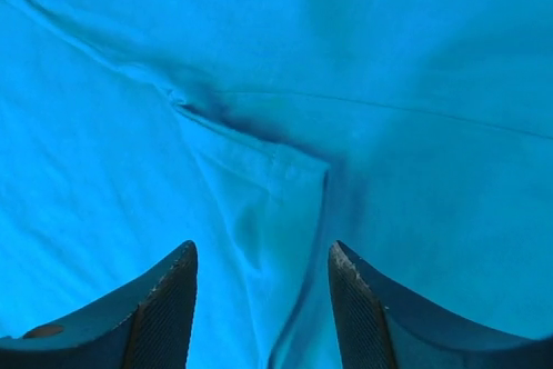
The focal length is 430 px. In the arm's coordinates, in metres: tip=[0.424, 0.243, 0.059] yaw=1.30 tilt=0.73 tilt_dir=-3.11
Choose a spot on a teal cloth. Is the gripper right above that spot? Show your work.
Teal cloth: pixel (267, 97)
Going straight down, the gripper lands at: (283, 231)
Gap right in the picture: about -0.006 m
Gap up in the picture: about 0.054 m
Picture right, in the arm's axes = (cos(yaw), sin(yaw)) = (cos(1.30), sin(1.30)) = (0.267, 0.964)
Picture up, in the arm's axes = (-sin(yaw), cos(yaw)) = (-0.964, 0.267)
Move = gap right * picture right + gap up * picture up = -0.006 * (0.267, 0.964) + 0.054 * (-0.964, 0.267) = (-0.054, 0.009) m
New position = tip + move = (0.424, 0.243) + (-0.054, 0.009) = (0.370, 0.252) m
Distance to move = sqrt((-0.054)^2 + 0.009^2) = 0.055 m
Lined up (within 0.02 m)? 0.055 >= 0.02, so no
